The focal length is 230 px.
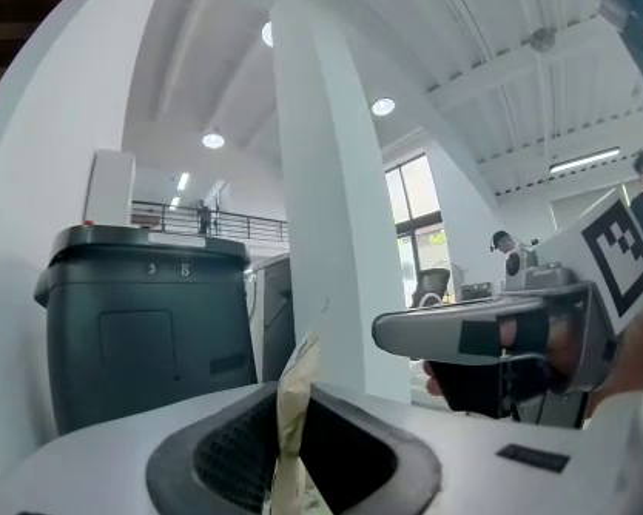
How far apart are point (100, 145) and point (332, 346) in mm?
1981

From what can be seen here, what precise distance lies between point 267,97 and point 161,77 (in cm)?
215.9

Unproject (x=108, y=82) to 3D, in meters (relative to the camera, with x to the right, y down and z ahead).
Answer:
(-1.316, -1.176, 0.914)

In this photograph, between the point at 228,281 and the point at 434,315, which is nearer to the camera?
the point at 434,315

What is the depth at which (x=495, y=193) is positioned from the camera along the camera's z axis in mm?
4362

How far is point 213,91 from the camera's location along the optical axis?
149.41 inches

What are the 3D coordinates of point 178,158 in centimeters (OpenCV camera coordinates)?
(-350.3, -255.6, 488.2)

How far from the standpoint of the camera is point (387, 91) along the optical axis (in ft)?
5.473

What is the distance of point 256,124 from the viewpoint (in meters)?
4.880

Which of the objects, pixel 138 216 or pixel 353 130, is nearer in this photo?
pixel 353 130

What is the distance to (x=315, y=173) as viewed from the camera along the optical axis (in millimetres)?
613

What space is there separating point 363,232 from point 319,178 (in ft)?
0.619

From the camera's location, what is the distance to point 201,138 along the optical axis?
4872 millimetres

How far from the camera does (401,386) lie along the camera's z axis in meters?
0.546

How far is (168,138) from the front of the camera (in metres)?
4.455

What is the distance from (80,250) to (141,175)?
244.84 inches

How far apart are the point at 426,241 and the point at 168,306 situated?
242.02 inches

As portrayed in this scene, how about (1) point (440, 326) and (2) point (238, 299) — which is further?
(2) point (238, 299)

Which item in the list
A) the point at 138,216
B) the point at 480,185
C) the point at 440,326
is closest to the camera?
the point at 440,326

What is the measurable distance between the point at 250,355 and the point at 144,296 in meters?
0.354

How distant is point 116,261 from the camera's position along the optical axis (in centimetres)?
37.7

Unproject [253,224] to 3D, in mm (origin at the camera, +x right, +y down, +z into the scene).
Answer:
(-1959, -985, 6522)

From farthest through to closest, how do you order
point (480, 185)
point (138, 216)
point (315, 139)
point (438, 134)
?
point (138, 216)
point (480, 185)
point (438, 134)
point (315, 139)
